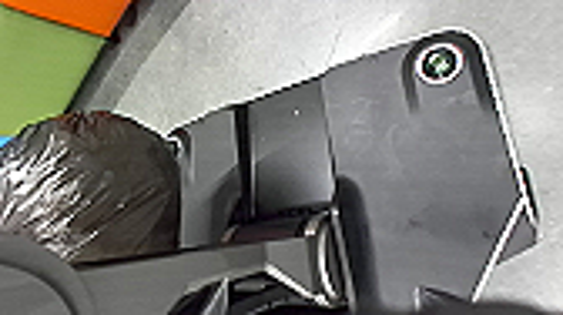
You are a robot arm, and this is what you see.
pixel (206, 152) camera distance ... 0.64 m
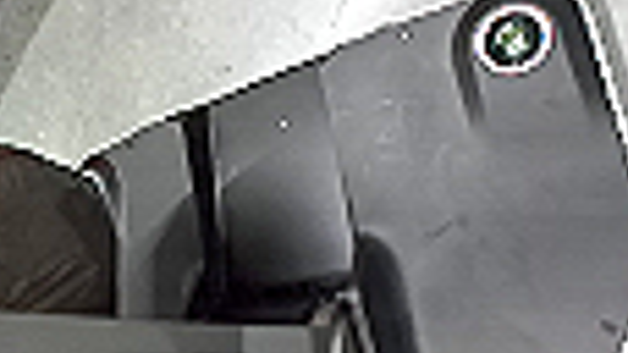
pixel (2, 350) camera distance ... 0.19 m
